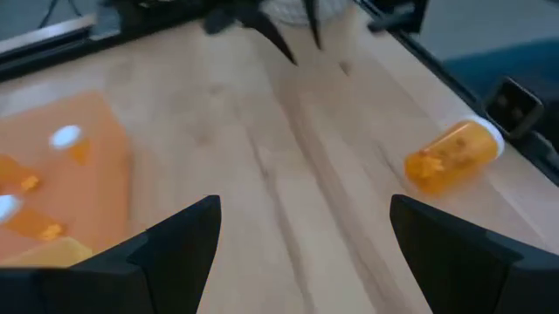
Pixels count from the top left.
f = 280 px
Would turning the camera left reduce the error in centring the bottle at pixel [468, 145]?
No.
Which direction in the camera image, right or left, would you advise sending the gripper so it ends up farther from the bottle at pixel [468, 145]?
Left.
